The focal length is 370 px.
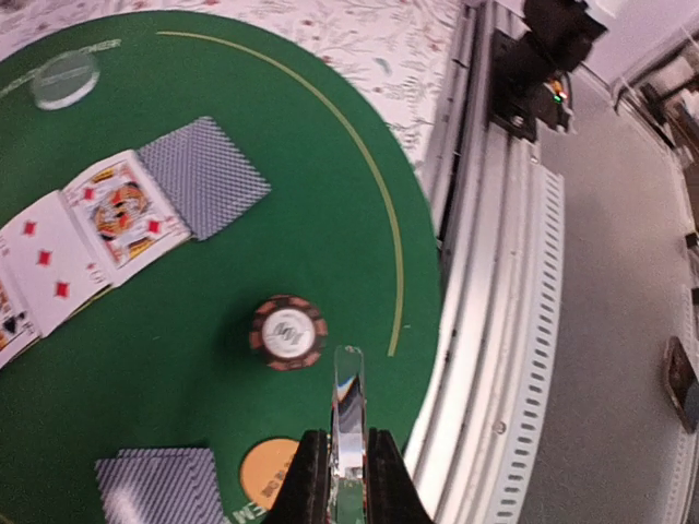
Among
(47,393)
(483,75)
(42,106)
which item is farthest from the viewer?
(483,75)

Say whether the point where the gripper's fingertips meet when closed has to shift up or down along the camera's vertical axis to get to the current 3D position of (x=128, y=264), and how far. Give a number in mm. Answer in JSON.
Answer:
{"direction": "up", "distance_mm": 47}

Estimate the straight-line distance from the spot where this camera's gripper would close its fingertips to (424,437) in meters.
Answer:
0.175

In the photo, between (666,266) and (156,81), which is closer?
(156,81)

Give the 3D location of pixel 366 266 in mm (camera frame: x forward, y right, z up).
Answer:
(262, 14, -7)

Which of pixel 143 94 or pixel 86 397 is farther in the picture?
pixel 143 94

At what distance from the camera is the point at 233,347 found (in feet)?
0.713

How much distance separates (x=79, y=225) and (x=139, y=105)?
106mm

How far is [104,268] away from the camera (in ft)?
0.661

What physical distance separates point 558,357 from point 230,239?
0.296 m

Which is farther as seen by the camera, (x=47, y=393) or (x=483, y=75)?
(x=483, y=75)

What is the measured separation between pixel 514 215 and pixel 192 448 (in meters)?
0.324

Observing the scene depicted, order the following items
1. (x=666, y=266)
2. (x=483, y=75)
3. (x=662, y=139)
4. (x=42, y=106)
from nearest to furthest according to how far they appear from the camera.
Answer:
(x=42, y=106) < (x=483, y=75) < (x=666, y=266) < (x=662, y=139)

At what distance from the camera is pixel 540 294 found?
1.011 ft

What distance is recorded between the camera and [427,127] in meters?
0.327

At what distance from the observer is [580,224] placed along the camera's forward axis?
14.22 inches

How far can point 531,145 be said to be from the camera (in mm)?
371

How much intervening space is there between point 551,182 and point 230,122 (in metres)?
0.330

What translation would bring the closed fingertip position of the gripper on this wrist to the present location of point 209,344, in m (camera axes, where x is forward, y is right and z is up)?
(0.119, -0.084, -0.001)

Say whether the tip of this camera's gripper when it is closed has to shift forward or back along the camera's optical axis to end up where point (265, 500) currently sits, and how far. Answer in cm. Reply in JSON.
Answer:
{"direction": "forward", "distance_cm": 9.7}

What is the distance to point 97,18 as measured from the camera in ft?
0.829

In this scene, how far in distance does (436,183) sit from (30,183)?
12.85 inches

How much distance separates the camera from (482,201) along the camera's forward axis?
320 mm

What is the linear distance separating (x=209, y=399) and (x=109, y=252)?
0.112 metres

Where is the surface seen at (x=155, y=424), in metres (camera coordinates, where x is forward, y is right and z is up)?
(0.187, -0.114, -0.100)

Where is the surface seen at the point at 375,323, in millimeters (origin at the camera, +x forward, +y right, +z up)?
(251, 19, -45)

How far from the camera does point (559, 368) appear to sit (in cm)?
29.3
